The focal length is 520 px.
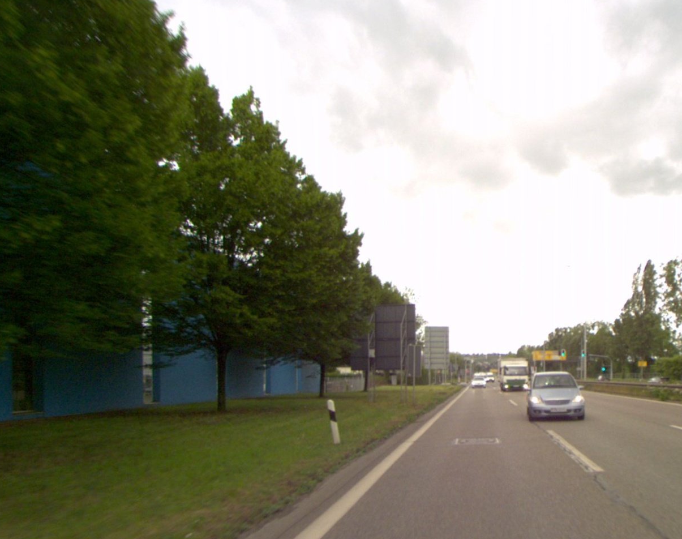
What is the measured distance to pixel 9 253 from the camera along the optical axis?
23.7 ft

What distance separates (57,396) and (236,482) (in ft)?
50.5

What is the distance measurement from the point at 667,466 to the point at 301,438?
8.76 meters

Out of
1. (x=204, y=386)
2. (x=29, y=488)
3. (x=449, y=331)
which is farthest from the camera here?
(x=449, y=331)

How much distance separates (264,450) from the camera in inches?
448

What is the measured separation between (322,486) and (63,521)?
3.11 m

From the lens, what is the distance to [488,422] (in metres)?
16.0

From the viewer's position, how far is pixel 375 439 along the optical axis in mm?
12775

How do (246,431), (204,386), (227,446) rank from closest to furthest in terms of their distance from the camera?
1. (227,446)
2. (246,431)
3. (204,386)

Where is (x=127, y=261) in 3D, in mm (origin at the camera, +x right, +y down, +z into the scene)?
(-2815, -11, 8442)

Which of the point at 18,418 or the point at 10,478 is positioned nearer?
the point at 10,478

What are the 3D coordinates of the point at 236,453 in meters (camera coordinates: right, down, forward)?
(-2.10, 3.83, 11.06)

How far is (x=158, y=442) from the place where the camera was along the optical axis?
13318 mm

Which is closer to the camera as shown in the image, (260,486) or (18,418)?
(260,486)

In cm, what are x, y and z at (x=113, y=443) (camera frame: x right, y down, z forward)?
(-519, 421, 1343)

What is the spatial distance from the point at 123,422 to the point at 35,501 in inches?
448

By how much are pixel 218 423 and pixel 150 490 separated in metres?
9.66

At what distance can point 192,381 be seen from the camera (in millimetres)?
29251

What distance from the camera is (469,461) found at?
894 cm

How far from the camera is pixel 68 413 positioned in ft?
70.4

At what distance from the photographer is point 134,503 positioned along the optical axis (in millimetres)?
7046

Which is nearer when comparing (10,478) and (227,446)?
(10,478)

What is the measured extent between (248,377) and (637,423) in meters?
26.6
